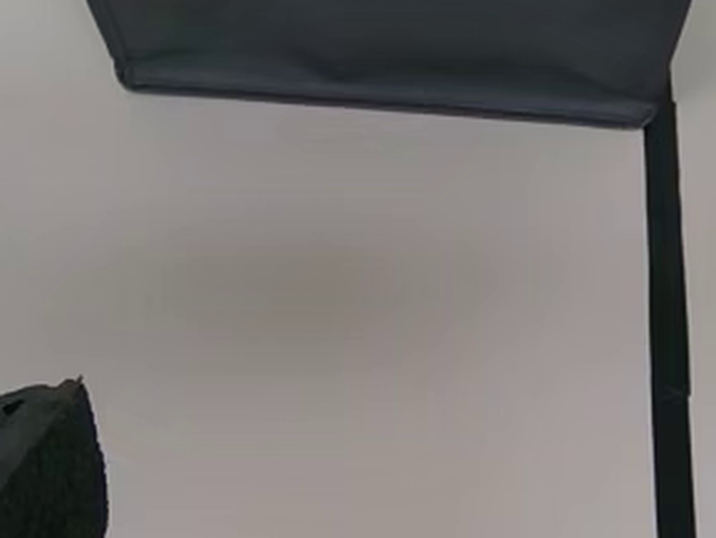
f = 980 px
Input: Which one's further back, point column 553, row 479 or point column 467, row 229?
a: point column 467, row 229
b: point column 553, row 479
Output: a
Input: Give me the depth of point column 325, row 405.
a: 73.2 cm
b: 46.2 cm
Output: b
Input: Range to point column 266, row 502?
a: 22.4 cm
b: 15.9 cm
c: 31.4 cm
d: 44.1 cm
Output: d
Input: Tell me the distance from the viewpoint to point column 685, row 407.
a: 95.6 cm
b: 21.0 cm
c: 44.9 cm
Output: c
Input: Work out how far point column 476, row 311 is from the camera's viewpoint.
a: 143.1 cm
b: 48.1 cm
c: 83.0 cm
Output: b
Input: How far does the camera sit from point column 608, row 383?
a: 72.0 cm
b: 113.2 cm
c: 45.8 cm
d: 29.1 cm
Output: c
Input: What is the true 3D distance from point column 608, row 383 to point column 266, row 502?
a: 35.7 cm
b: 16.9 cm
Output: b
